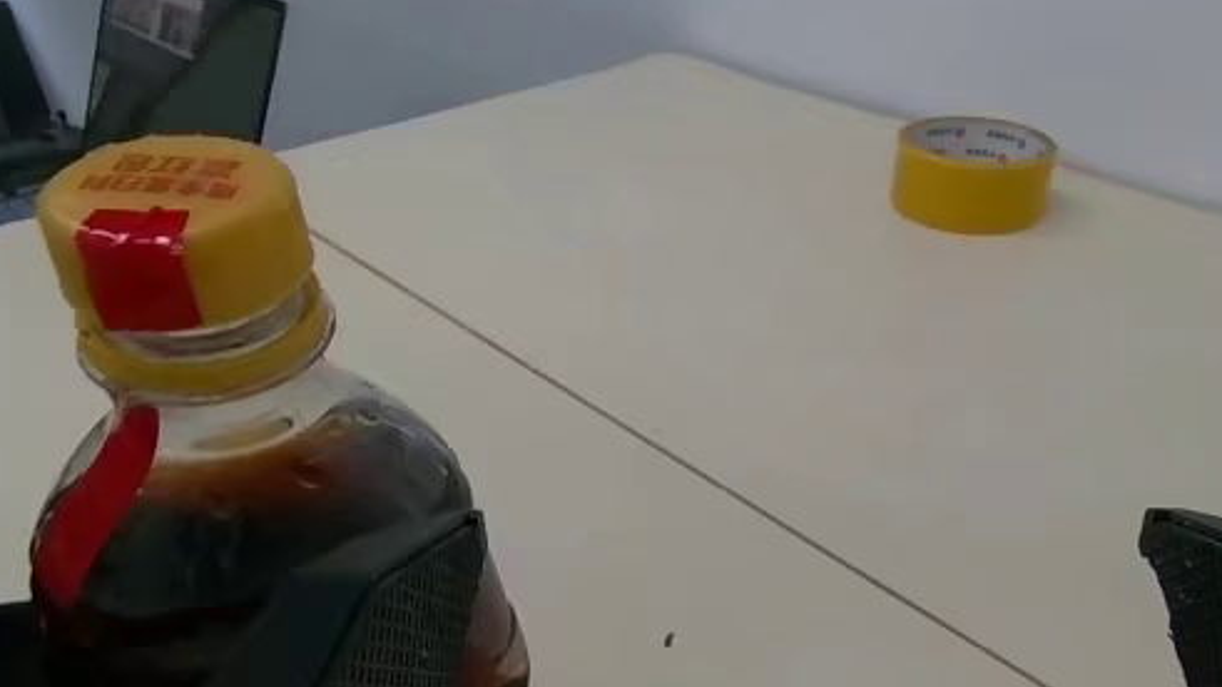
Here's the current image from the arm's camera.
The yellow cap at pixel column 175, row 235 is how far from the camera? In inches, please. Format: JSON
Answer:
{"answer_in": 4.4}
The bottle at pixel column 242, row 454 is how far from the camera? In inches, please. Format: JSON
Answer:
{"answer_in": 5.3}
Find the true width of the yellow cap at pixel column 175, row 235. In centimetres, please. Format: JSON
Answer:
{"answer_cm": 2.9}
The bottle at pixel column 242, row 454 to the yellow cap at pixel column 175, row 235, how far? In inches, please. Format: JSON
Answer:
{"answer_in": 1.3}
